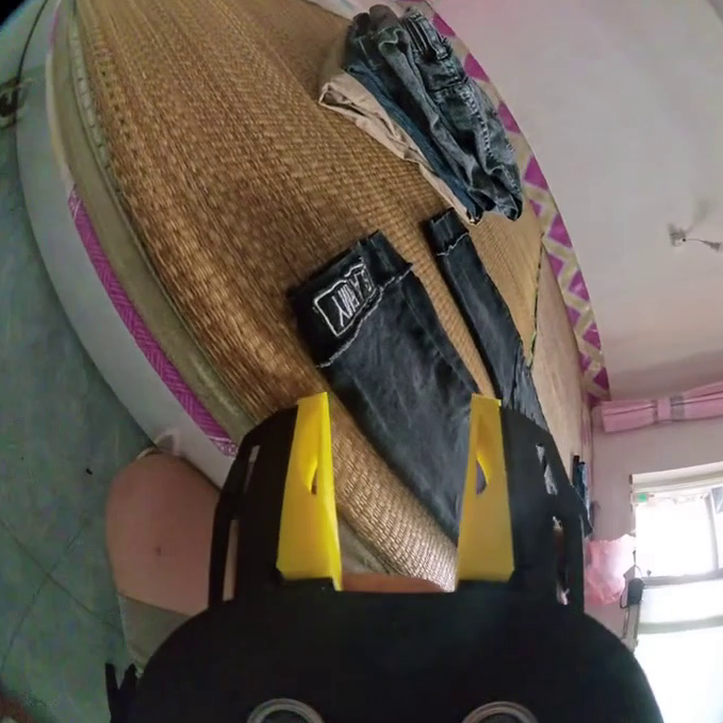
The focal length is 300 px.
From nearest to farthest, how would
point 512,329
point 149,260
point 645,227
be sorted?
point 149,260 → point 512,329 → point 645,227

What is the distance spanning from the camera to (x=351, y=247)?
15.81 inches

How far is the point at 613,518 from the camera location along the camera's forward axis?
76.32 inches

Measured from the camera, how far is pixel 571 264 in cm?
249.9

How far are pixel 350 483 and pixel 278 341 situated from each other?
16.4 centimetres

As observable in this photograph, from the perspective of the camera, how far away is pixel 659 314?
2.13 m

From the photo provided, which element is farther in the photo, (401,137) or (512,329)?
(512,329)

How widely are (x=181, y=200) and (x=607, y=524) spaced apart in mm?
3418

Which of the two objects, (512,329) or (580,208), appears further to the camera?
(580,208)

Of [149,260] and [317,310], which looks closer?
[149,260]

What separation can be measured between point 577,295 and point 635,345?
36.16 inches

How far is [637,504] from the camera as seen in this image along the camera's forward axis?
1921 mm

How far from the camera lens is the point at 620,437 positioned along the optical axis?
2494mm

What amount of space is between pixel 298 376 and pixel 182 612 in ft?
1.44

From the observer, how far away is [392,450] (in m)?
0.35

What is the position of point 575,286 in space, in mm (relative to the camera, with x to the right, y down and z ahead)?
(2184, -837, 2584)

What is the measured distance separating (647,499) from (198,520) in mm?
3576

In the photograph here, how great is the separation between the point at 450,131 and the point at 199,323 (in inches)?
26.07

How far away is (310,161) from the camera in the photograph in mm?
383

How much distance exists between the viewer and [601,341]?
2688 millimetres

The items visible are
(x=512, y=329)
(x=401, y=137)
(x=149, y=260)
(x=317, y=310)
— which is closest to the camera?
(x=149, y=260)

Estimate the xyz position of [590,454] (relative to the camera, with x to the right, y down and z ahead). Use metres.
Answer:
(2.311, 0.905, 2.383)

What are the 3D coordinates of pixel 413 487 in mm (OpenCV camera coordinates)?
(65, 162, 362)
